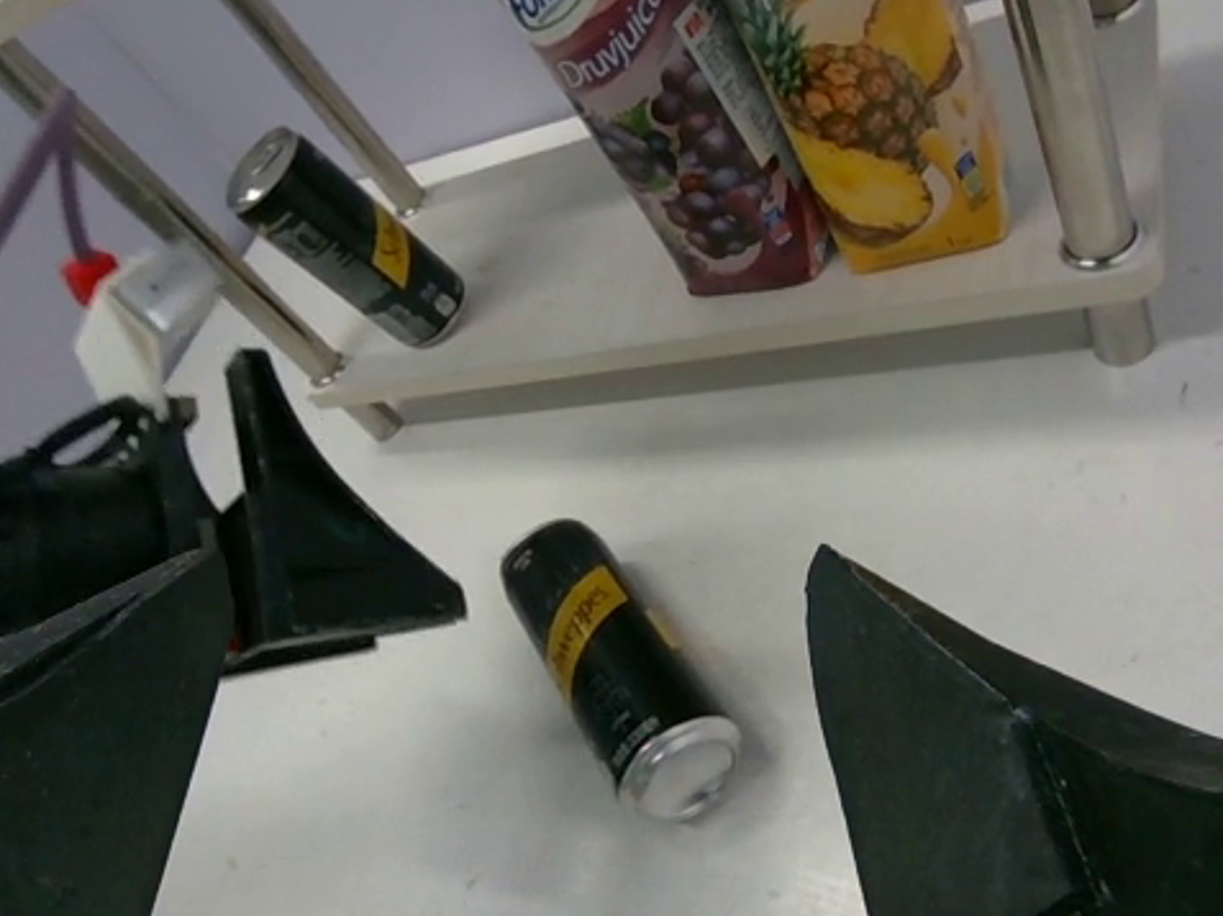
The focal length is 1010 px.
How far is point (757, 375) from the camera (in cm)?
55.5
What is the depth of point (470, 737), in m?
0.516
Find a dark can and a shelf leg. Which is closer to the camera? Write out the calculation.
Dark can: at (291, 191), depth ≈ 52.8 cm
Shelf leg: at (332, 98), depth ≈ 68.4 cm
Depths: 52.8 < 68.4
Closer to the camera: dark can
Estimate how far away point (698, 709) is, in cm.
40.3
